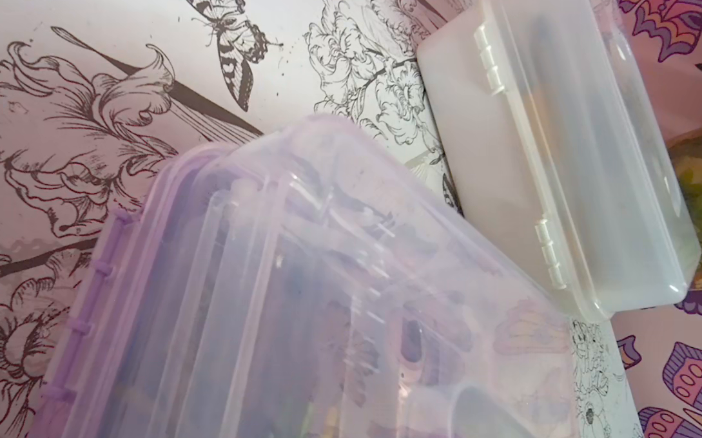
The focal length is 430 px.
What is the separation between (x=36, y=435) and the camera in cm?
13.5

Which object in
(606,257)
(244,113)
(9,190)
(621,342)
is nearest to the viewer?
(9,190)

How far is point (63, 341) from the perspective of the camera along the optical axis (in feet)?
0.485

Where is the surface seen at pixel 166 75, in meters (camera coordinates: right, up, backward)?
(-0.098, 0.072, -0.214)

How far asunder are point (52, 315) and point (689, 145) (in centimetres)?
58.6

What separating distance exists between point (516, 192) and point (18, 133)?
36.2 centimetres

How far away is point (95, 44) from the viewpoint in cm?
18.6

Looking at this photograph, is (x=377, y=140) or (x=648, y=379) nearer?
(x=377, y=140)

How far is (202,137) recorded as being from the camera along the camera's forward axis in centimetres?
22.3

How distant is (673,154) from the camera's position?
0.525 m

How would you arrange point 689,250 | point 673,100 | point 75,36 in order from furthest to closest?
1. point 673,100
2. point 689,250
3. point 75,36

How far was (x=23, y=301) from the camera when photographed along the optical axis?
0.140 meters

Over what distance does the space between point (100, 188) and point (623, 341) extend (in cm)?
73.4

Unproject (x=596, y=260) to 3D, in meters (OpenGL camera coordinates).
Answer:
(0.178, -0.030, -0.381)

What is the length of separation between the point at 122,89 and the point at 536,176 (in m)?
0.318

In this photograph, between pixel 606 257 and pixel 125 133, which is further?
pixel 606 257

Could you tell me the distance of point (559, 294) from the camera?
385mm

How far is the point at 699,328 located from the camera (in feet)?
2.173

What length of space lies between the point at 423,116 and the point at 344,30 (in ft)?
0.354

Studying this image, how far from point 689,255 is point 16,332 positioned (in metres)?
0.457

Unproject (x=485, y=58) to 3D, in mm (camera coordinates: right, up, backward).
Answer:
(102, 122, -389)

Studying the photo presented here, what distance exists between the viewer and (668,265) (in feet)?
1.184

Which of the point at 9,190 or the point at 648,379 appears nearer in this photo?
the point at 9,190
